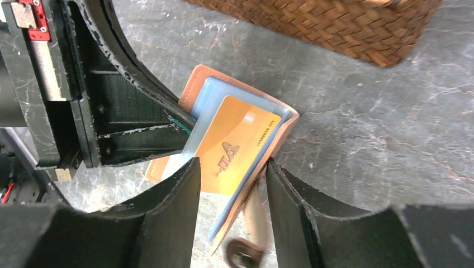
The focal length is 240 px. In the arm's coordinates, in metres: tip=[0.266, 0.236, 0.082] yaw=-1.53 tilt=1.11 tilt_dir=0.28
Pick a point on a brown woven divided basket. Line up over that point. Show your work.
Brown woven divided basket: at (369, 29)
Going straight down, the gripper lands at: (248, 163)
Offset right in the picture ≈ 0.082 m
Offset up in the picture ≈ 0.081 m
Picture right, in the arm's axes = (cos(yaw), sin(yaw)) = (cos(-1.53), sin(-1.53)) = (0.041, -0.999)
Picture up, in the arm's axes = (-sin(yaw), cos(yaw)) = (0.999, 0.041)
Move = offset right * picture right + offset up * picture up = 0.082 * (0.041, -0.999) + 0.081 * (0.999, 0.041) = (0.084, -0.079) m
Goal = tip + move = (0.266, 0.236) + (0.084, -0.079) = (0.350, 0.157) m
Length of the move = sqrt(0.084^2 + (-0.079)^2) = 0.115 m
Lined up before moving (within 0.02 m)? 0.115 >= 0.02, so no
